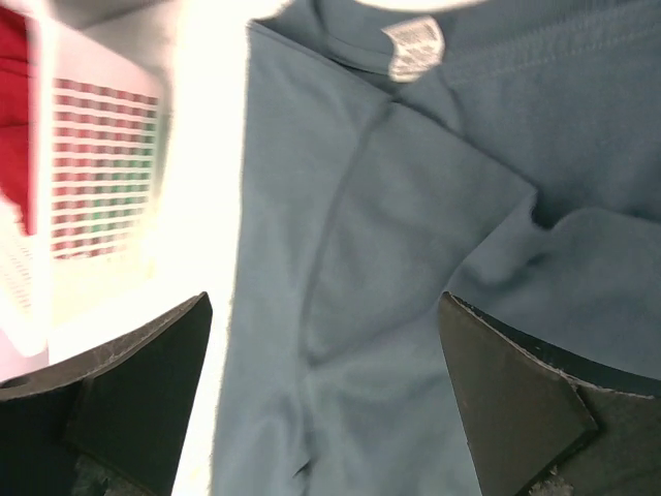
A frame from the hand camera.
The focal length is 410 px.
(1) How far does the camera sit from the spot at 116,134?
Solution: roughly 30.5 cm
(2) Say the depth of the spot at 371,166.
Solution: roughly 21.8 cm
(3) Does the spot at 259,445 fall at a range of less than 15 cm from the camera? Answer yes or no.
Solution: no
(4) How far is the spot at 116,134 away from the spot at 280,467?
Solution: roughly 27.5 cm
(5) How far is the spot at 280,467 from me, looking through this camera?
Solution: roughly 28.8 cm
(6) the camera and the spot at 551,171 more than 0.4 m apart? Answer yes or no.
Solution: no
